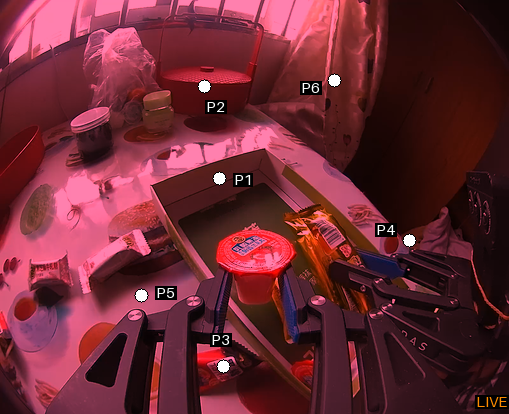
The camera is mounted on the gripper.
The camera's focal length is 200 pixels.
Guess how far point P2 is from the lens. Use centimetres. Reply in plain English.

Roughly 30 centimeters.

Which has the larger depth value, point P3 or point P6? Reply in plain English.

Point P6, by depth.

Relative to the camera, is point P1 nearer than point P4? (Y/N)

Y

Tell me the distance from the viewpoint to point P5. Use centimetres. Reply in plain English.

Around 13 centimeters.

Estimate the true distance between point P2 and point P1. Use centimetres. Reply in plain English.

Close to 22 centimeters.

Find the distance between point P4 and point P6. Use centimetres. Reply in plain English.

Straight line: 77 centimeters.

